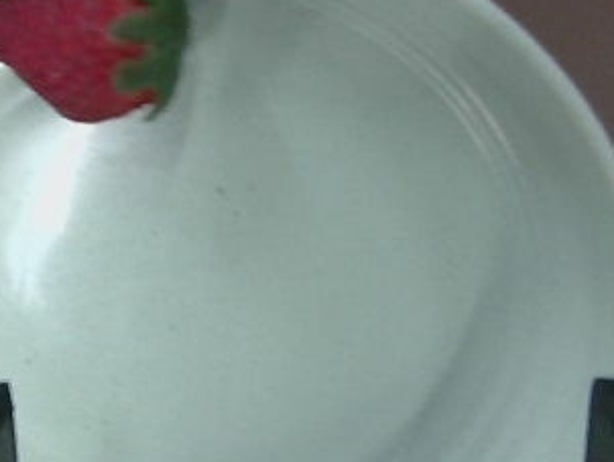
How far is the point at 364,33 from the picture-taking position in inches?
7.01

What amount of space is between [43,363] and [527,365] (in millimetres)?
110

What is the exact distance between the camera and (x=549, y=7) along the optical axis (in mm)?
187

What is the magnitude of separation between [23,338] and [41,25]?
0.08 metres

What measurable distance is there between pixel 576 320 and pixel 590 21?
0.198 ft

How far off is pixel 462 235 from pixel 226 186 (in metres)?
0.05

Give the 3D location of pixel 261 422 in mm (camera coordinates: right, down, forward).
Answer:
(-11, 45, 230)

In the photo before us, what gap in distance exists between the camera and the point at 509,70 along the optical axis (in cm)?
17.3

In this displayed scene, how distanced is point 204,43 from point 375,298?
0.224 feet

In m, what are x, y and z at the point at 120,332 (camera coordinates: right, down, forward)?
(-0.043, 0.023, 0.219)

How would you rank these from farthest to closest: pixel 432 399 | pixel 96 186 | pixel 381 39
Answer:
pixel 432 399, pixel 96 186, pixel 381 39

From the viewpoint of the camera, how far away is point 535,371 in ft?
0.69

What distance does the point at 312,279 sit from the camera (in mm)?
211

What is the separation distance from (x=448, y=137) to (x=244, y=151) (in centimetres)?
4.1

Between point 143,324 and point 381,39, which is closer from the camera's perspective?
point 381,39

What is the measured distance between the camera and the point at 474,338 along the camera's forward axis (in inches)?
8.42

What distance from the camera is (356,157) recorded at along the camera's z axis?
196mm

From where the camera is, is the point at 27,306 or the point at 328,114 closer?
the point at 328,114

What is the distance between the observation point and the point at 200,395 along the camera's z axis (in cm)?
22.7

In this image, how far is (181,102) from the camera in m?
0.19

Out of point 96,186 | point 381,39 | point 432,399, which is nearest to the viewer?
point 381,39

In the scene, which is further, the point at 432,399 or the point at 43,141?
the point at 432,399

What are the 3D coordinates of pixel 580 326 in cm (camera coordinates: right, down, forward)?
(5.6, 1.9, 20.2)
